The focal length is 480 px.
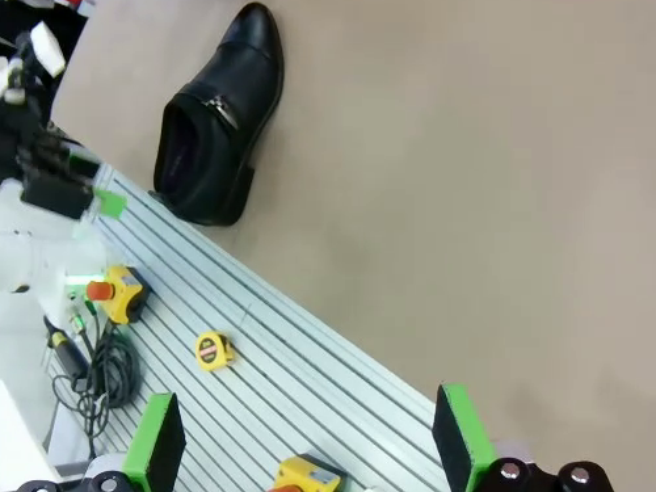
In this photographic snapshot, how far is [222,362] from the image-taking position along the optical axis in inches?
26.67

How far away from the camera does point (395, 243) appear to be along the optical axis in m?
0.429

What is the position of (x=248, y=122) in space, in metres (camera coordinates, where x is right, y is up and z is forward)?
(-0.083, 0.131, 0.488)

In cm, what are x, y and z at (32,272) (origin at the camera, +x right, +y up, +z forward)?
(-53.5, -4.4, 74.8)

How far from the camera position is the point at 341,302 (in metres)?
0.452

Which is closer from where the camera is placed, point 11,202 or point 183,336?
point 183,336

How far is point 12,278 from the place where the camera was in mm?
716

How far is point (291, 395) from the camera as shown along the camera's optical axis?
0.633 metres

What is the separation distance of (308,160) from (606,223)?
0.295 metres

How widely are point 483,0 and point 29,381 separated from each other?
2.232 m

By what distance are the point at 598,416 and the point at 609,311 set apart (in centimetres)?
8.3

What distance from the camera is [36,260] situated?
75.5 centimetres

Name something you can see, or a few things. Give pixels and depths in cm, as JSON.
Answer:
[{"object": "shoe", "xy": [215, 116], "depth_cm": 46.5}]

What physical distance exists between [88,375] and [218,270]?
1.262 ft

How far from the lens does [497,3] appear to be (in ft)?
1.292

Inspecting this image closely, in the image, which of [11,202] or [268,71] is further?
[11,202]

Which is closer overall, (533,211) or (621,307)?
(621,307)

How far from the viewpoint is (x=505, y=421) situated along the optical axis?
0.357 meters
